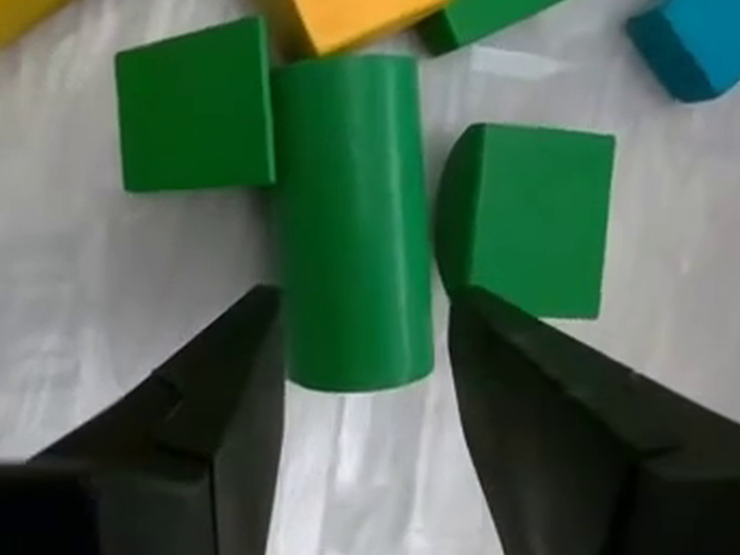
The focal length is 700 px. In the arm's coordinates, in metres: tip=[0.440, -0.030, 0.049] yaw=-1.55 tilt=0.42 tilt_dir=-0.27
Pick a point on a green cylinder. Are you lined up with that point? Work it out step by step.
Green cylinder: pixel (351, 220)
Spot straight below the gripper: (343, 305)
Offset right in the image: about 0.001 m
Offset up in the image: about 0.015 m
Image right, in the arm's axes = (cos(yaw), sin(yaw)) = (cos(-1.55), sin(-1.55)) = (0.021, -1.000)
Image up, in the arm's axes = (-sin(yaw), cos(yaw)) = (1.000, 0.021)
Move = offset right * image right + offset up * image up = 0.001 * (0.021, -1.000) + 0.015 * (1.000, 0.021) = (0.015, -0.001) m
New position = tip + move = (0.440, -0.030) + (0.015, -0.001) = (0.455, -0.031) m
Distance to move = sqrt(0.015^2 + (-0.001)^2) = 0.015 m
Lined up (within 0.02 m)? 0.015 < 0.02, so yes
